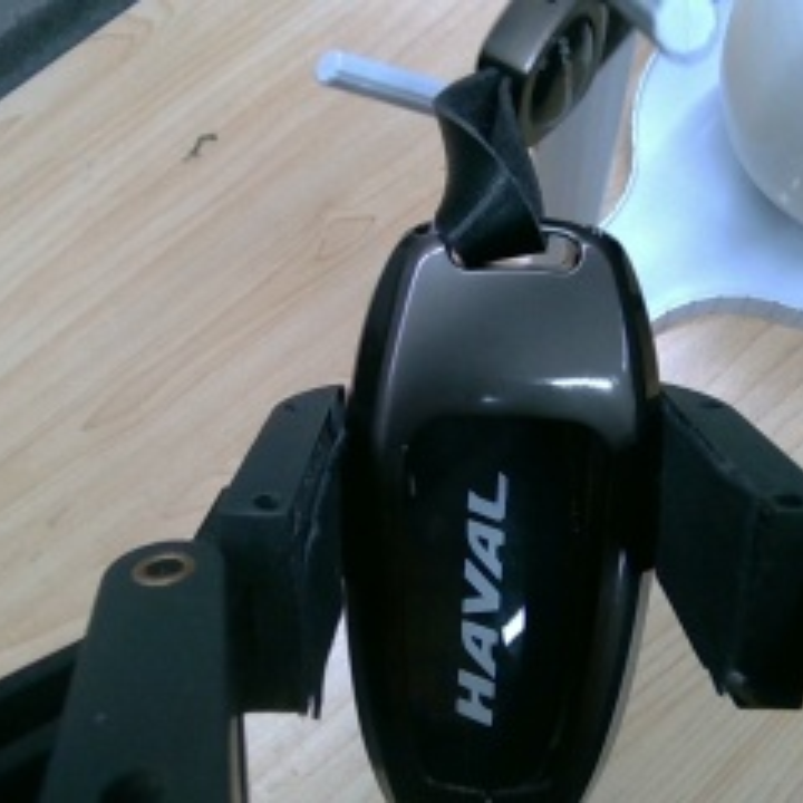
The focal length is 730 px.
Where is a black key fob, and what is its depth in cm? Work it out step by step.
Pixel: (496, 460)
Opposite edges: (346, 511), (650, 511)
Span in the image = 650 - 346 = 304 px
Real span: about 4.0 cm
Depth = focal length * real span / span in the image = 730 * 4.0 / 304 = 9.6 cm
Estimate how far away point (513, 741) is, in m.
0.097
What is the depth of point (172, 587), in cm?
6.8
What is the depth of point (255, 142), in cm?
34.1
